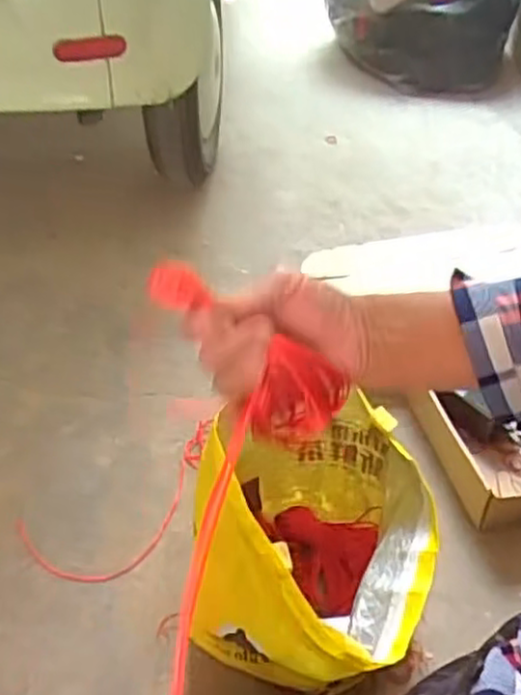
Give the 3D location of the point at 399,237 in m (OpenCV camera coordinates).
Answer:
(0.233, -0.184, 1.199)

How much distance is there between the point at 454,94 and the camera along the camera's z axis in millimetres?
1555

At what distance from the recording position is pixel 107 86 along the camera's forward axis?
104.2 centimetres

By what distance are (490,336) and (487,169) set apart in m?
1.026

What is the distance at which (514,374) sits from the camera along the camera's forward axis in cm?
46.8

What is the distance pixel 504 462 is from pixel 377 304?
20.41 inches

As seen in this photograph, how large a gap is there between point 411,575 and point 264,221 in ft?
2.540

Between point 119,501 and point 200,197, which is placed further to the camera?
point 200,197

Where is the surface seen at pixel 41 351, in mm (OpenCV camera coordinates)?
(-315, 5, 1054)

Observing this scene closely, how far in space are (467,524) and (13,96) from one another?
2.802 feet

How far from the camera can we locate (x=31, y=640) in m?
0.766

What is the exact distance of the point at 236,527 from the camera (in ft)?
2.066

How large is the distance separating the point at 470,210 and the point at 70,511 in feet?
2.793

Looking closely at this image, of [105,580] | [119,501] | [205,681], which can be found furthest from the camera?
[119,501]

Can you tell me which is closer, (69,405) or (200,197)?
(69,405)

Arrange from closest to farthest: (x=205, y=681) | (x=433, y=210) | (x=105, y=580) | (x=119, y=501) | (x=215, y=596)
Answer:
(x=215, y=596) < (x=205, y=681) < (x=105, y=580) < (x=119, y=501) < (x=433, y=210)

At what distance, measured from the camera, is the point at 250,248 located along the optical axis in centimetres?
122.3

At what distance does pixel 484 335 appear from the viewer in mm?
469

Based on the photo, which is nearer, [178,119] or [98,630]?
[98,630]

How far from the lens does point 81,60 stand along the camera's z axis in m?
1.021

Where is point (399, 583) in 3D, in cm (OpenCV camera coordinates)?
(12.2, 20.6, 62.9)

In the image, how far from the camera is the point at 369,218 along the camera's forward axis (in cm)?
128.4

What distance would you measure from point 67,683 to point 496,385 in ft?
1.760
